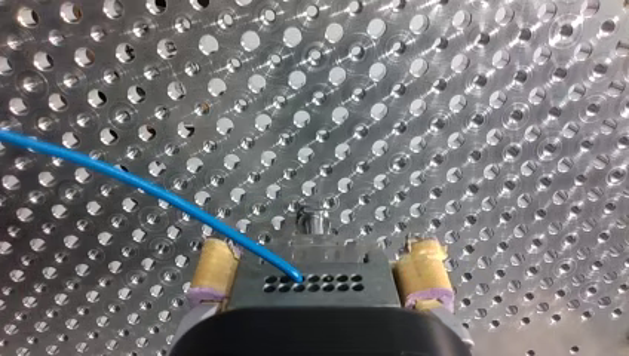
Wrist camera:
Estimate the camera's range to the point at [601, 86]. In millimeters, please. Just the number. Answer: 225
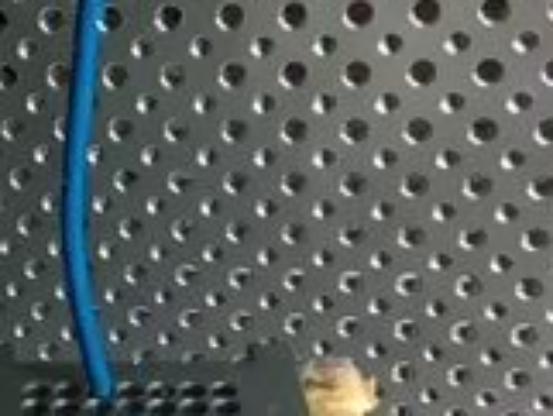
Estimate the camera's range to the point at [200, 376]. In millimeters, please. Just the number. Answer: 118
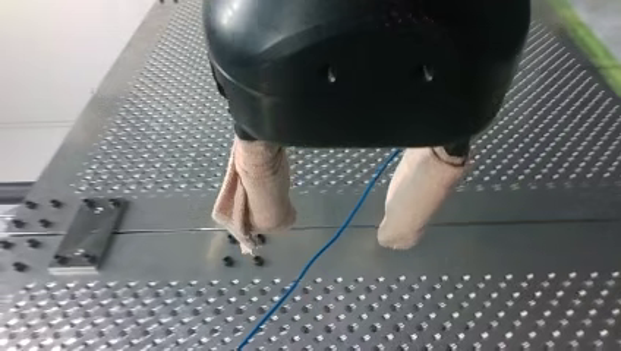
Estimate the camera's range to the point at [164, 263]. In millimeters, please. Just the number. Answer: 448
